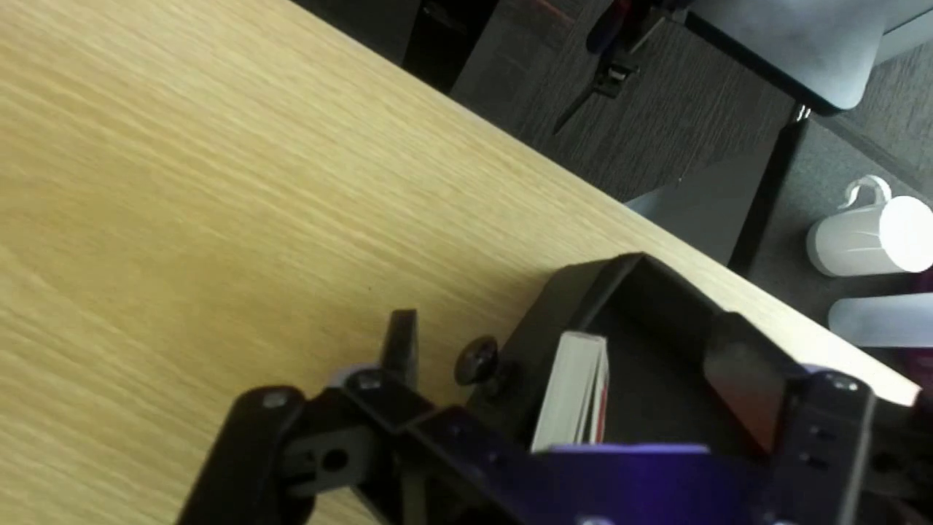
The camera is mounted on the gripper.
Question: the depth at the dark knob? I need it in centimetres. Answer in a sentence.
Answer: It's roughly 21 cm from the lens.

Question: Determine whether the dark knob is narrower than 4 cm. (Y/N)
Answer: Y

